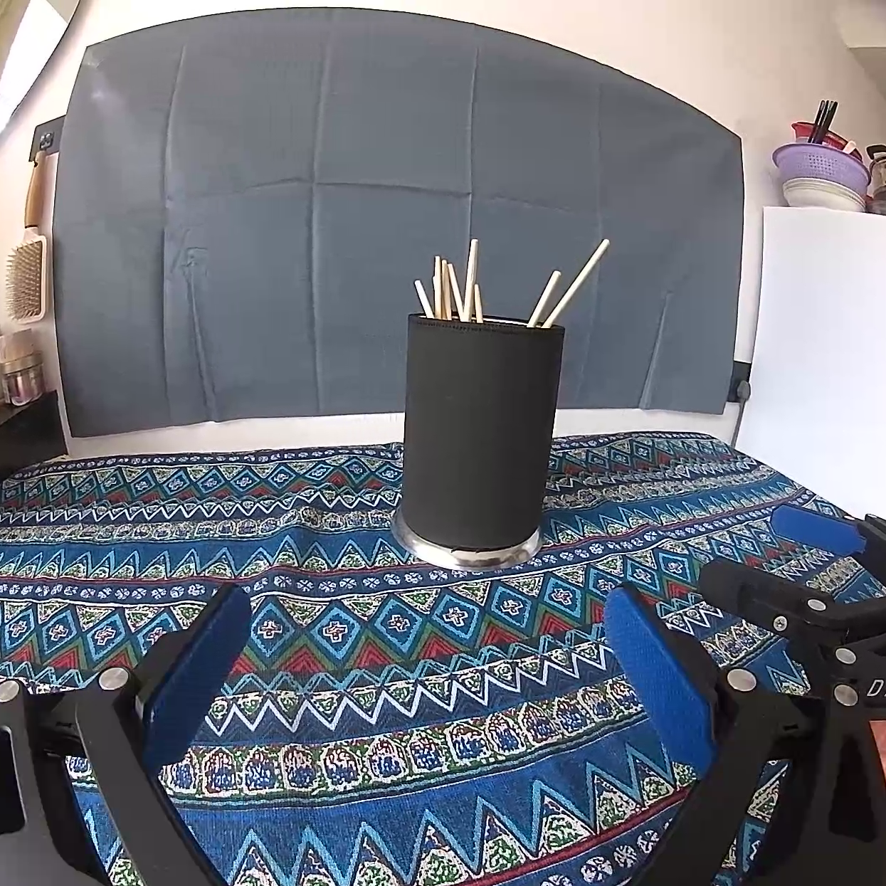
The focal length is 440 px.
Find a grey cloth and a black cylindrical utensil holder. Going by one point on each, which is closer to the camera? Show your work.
Grey cloth: pixel (262, 178), depth ~ 43.2 cm
Black cylindrical utensil holder: pixel (480, 383), depth ~ 25.6 cm
Comparison: 25.6 < 43.2
Closer to the camera: black cylindrical utensil holder
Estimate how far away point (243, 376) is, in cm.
52.9
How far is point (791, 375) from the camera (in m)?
0.637
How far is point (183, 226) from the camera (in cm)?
43.1
